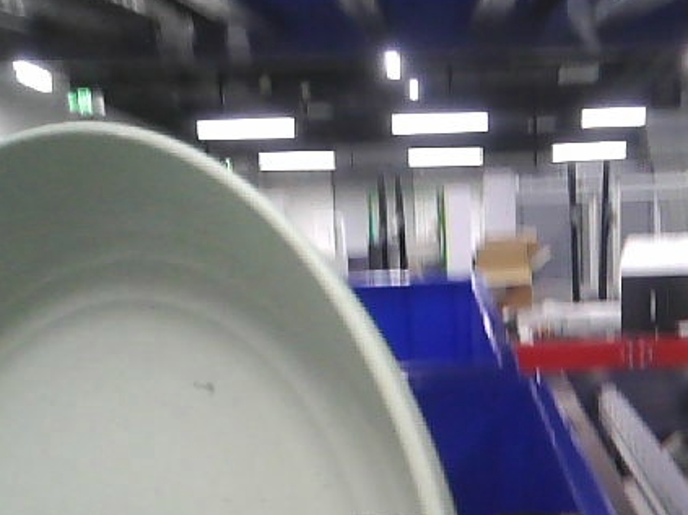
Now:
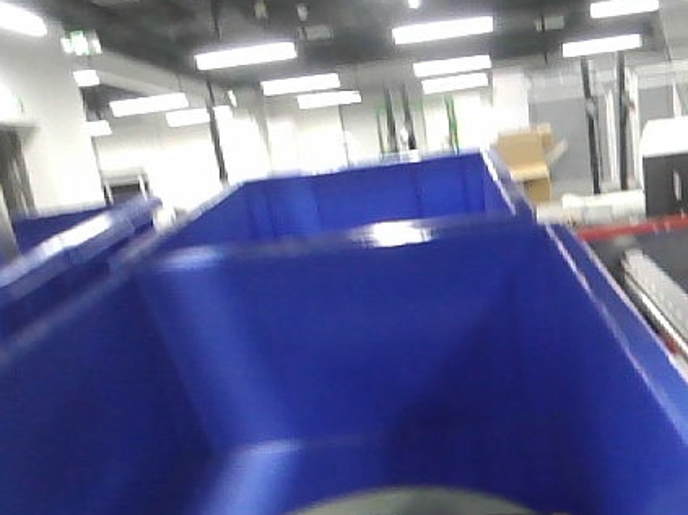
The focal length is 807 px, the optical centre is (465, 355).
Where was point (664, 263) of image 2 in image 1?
[635, 400]
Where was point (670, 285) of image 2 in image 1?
[640, 426]
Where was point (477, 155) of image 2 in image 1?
[467, 283]
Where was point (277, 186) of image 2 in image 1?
hidden
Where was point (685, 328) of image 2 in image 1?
[652, 477]
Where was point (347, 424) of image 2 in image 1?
out of view
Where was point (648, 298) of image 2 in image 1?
[619, 437]
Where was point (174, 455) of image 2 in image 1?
out of view
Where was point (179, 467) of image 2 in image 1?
out of view
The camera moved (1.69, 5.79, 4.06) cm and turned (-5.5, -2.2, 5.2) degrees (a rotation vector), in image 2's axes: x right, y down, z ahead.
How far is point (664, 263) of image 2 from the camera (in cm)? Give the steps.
Same point in image 1: (635, 400)
Lens distortion: small
Without the rotation = (635, 400) rotated by (5.5, 2.2, -5.2) degrees = (668, 305)
Disparity in y = 305 - 263 = 42 px
Pixels from centre = 305 - 355 = -50 px
Depth = (focal length × move down - pixels from centre × move ahead) / disparity = (807 × 5.79 - (-50) × 4.06) / 42 = (4672.53 - (-203)) / 42 = 4875.53 / 42 = 116.1 cm
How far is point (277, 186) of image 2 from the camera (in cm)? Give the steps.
Same point in image 1: hidden, so can't triangulate
Estimated depth ≈ 107.9 cm
